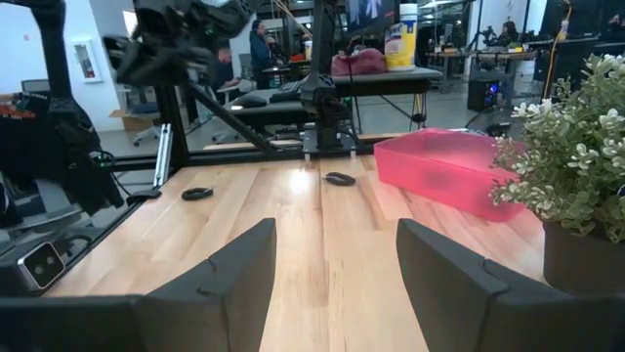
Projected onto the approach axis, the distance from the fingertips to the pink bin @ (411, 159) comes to 40.4 cm.
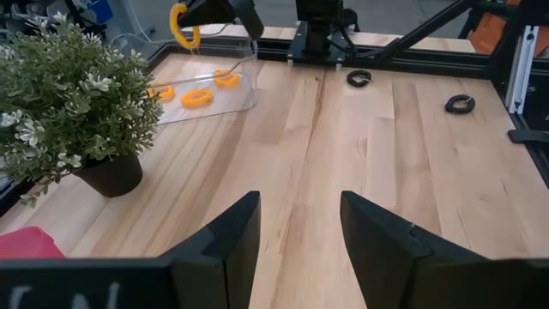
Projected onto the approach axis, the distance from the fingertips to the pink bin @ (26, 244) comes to 14.7 cm.
